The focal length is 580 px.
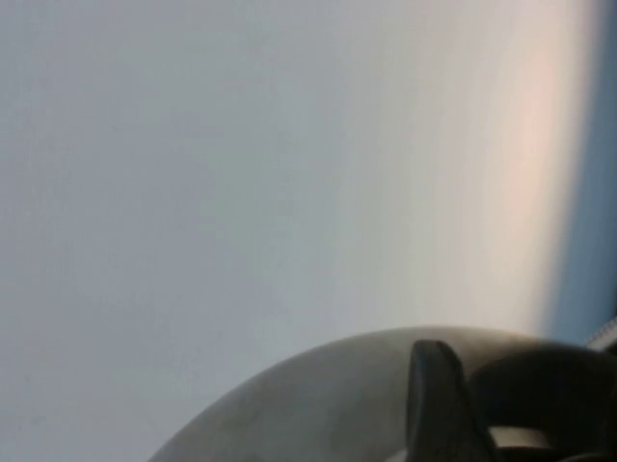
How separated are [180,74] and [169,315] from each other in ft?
0.540

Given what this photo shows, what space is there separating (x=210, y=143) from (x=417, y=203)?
0.896ft

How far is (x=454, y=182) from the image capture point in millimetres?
649

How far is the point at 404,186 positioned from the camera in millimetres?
589

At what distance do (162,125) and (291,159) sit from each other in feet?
0.414

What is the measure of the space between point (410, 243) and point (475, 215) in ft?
0.413

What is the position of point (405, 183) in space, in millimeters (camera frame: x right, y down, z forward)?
(102, -56, 589)

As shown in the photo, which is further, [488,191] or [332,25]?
[488,191]

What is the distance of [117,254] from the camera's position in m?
0.370

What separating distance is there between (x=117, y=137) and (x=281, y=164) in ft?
0.484

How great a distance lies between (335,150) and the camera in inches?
20.08

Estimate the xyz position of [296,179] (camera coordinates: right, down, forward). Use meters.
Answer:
(-0.007, -0.050, 0.483)

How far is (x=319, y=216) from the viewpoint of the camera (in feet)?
1.680

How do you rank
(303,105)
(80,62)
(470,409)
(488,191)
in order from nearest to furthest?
(470,409) < (80,62) < (303,105) < (488,191)

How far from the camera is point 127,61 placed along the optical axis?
351mm

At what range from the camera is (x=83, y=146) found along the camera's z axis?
0.338m

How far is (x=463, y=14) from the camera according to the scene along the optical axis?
0.594 metres

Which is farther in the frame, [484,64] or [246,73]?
[484,64]

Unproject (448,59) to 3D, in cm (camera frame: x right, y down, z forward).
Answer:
(14.6, -18.3, 59.5)

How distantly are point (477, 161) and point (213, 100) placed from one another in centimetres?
37.4

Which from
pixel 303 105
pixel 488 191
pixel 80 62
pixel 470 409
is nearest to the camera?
pixel 470 409

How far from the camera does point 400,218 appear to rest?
0.593 metres
